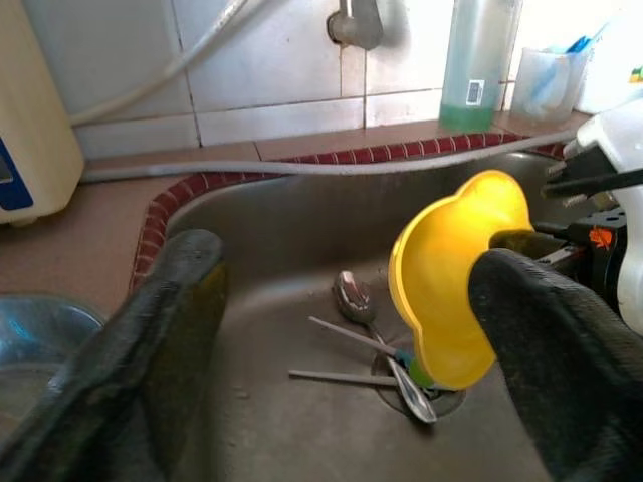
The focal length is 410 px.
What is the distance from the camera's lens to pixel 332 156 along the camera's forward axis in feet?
1.363

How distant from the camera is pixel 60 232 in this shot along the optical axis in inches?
11.52

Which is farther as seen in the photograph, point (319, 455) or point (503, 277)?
point (319, 455)

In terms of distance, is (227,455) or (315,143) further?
(315,143)

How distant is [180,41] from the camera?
384 mm

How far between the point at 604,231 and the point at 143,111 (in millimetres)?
399

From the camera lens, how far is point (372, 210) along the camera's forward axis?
0.429 meters

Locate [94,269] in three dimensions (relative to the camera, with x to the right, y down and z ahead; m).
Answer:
(-0.144, 0.019, 0.258)

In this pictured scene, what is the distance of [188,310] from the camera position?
0.236 ft

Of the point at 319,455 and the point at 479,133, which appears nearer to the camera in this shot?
the point at 319,455

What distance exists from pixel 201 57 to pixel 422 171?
0.814ft

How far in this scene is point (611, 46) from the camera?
0.457 metres

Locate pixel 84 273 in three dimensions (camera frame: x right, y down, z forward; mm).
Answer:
(-148, 21, 253)

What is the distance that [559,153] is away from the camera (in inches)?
16.43

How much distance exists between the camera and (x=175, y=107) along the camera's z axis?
411mm

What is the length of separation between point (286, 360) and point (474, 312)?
308mm

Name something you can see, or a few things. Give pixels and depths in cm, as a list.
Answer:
- spoon (354, 294): 44.4 cm

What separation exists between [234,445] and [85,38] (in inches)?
14.64
